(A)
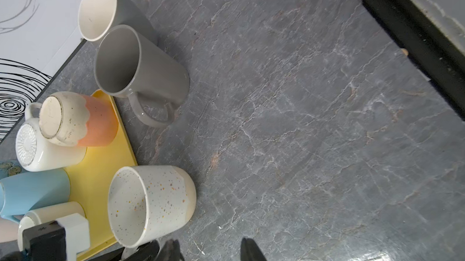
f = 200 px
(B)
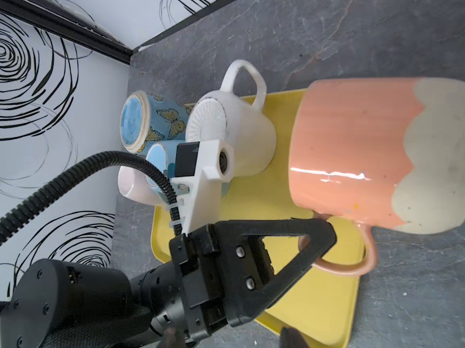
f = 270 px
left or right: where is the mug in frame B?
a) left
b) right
b
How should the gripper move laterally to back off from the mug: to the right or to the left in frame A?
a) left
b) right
b
